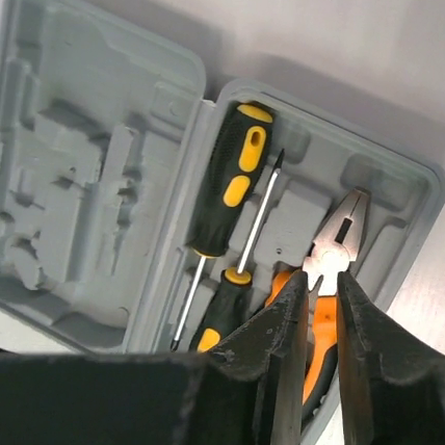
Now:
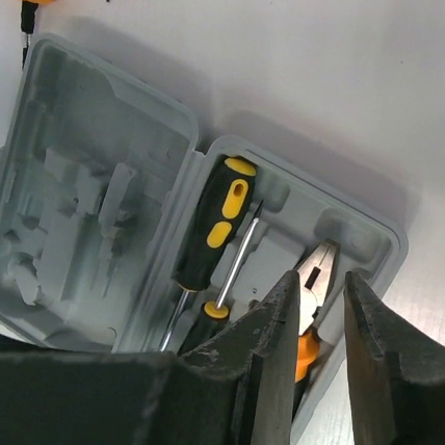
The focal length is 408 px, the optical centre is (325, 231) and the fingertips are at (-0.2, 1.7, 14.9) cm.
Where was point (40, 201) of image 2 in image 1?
[32, 174]
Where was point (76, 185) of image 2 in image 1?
[71, 153]
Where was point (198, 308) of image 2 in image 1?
[217, 275]
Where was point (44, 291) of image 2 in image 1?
[46, 273]
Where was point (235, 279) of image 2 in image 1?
[256, 241]
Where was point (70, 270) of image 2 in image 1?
[72, 248]
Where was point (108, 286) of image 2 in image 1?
[116, 262]
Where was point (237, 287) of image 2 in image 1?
[259, 249]
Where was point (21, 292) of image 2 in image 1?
[21, 277]
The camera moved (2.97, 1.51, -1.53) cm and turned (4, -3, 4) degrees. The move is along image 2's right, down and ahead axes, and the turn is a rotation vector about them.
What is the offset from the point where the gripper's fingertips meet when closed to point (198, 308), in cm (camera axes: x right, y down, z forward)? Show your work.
In image 1: (217, 275)
Lens distortion: small
With the camera's turn undone = (217, 275) rotated by (-4, 3, -4) degrees = (243, 310)
Parallax in x = 243 - 198 = 45 px
Pixels from centre = 243 - 325 = -82 px
Depth = (focal length * move right - pixels from centre * move ahead) / parallax = (408 * 2.97 - (-82) * (-1.53)) / 45 = (1211.76 - 125.46) / 45 = 1086.3 / 45 = 24.1 cm
Right of the camera = (x - centre x) * depth / focal length = (198 - 325) * 24.1 / 408 = -7.5 cm
Down from the camera = (y - centre y) * depth / focal length = (308 - 231) * 24.1 / 408 = 4.5 cm
From the fingertips = (right, down, depth) - fingertips = (-7.5, 4.5, 24.1) - (-0.2, 1.7, 14.9) = (-7.3, 2.8, 9.2) cm
Between the fingers? no
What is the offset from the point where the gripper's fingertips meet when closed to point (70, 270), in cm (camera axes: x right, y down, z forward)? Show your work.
In image 1: (72, 248)
Lens distortion: small
With the camera's turn undone = (72, 248) rotated by (-4, 3, -4) degrees = (102, 292)
Parallax in x = 102 - 70 = 32 px
Pixels from centre = 102 - 325 = -223 px
Depth = (focal length * move right - pixels from centre * move ahead) / parallax = (408 * 2.97 - (-223) * (-1.53)) / 32 = (1211.76 - 341.19) / 32 = 870.57 / 32 = 27.2 cm
Right of the camera ≈ -17.3 cm
Down from the camera ≈ 2.6 cm
From the fingertips = (right, down, depth) - fingertips = (-17.3, 2.6, 27.2) - (-0.2, 1.7, 14.9) = (-17.1, 0.9, 12.3) cm
Between the fingers? no
